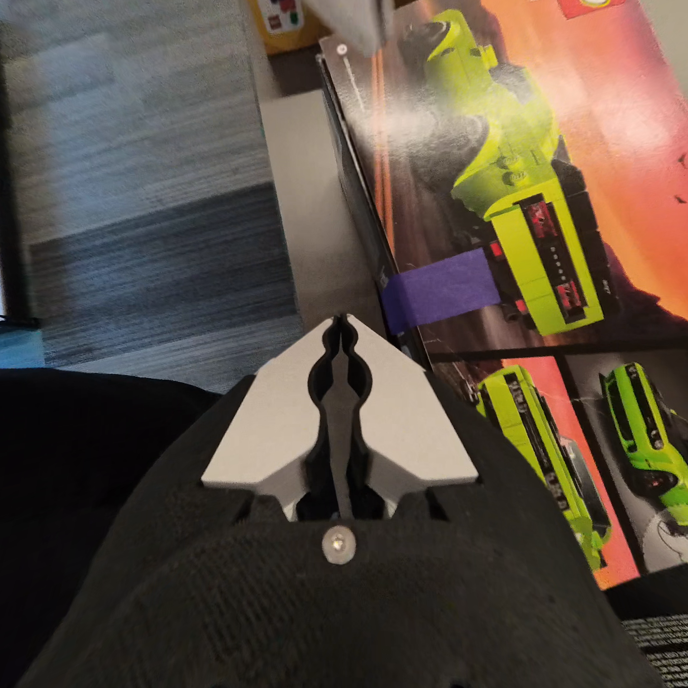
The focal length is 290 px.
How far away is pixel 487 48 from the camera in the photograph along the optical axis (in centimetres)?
12.8

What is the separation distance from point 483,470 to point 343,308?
17.2cm

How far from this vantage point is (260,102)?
24.1cm

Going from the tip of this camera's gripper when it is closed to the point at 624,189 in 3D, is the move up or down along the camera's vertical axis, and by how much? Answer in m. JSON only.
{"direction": "up", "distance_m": 0.052}

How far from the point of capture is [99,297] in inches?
39.60

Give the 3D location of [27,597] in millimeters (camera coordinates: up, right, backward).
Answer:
(-142, -178, -162)

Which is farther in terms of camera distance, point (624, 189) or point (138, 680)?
point (624, 189)

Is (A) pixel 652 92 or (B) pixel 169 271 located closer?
(A) pixel 652 92

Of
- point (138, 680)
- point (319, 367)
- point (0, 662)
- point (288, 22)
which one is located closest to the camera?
point (138, 680)

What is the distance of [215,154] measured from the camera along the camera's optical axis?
987 millimetres

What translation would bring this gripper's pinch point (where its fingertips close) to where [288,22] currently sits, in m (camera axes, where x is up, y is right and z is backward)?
(0.229, -0.040, -0.064)

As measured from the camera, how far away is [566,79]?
0.410ft

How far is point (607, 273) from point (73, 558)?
1.113 feet

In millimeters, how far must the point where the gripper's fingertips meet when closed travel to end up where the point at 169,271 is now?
1049

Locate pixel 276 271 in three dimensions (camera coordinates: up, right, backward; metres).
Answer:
(0.238, -0.223, -0.948)

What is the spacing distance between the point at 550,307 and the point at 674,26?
0.28 meters

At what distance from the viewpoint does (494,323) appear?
123 mm

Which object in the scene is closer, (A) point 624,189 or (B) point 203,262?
(A) point 624,189

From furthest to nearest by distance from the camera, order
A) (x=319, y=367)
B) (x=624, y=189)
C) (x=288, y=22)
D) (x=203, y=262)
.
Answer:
(x=203, y=262) > (x=288, y=22) > (x=624, y=189) > (x=319, y=367)

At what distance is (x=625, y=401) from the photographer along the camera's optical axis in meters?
0.12

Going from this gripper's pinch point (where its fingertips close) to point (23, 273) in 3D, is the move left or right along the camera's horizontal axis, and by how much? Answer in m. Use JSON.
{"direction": "left", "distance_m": 1.150}

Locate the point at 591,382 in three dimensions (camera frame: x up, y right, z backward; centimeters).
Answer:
(-1.6, 10.2, -11.8)

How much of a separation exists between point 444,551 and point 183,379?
3.513ft

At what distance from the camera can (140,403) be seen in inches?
11.27

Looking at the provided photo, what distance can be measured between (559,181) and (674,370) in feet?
0.29

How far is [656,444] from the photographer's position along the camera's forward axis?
0.12 m
